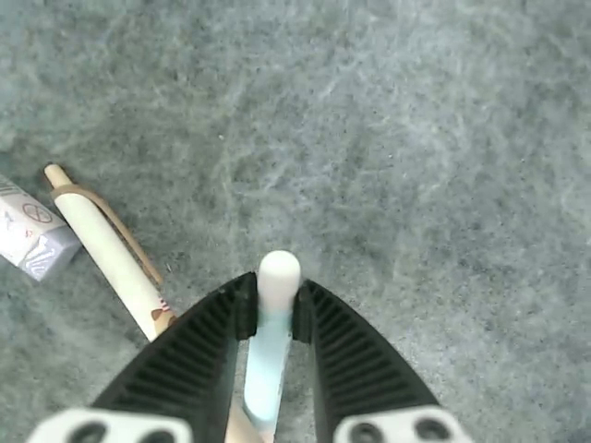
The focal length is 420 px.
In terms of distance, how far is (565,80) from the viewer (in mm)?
146

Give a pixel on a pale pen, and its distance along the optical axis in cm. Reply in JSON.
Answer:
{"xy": [278, 268], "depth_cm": 12.6}

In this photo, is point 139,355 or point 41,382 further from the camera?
point 41,382

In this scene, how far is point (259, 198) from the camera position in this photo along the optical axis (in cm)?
15.1

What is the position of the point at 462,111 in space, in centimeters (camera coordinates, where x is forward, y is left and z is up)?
(14.8, -5.6, 3.9)

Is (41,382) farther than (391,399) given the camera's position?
Yes

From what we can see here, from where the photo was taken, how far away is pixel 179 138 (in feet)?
0.483

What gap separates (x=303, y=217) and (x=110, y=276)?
68 mm

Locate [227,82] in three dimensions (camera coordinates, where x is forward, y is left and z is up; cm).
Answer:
(14.4, 2.6, 4.8)

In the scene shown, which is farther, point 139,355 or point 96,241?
point 96,241

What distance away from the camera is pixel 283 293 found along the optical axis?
12.7 cm

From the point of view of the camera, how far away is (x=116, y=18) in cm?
14.0

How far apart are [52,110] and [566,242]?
0.630 feet

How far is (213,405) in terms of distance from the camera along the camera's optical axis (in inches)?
3.41

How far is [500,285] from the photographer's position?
0.523 feet

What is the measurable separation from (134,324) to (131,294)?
3.3 cm

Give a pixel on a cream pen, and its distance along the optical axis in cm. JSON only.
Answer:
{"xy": [106, 244], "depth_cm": 14.0}

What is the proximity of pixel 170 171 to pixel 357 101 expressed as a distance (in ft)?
0.233

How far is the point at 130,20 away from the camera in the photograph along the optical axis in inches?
5.53
